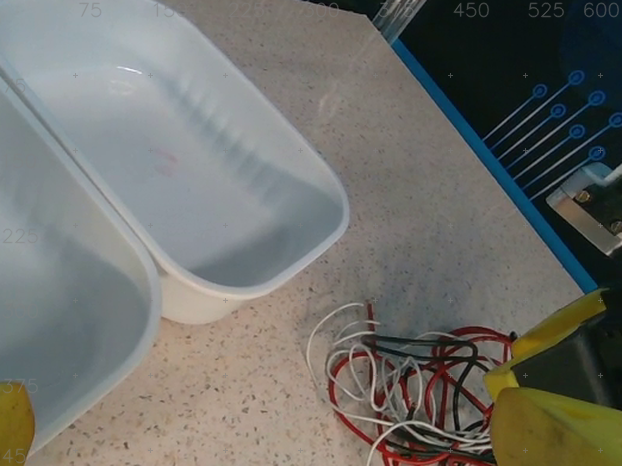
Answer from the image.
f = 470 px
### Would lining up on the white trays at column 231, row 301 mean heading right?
no

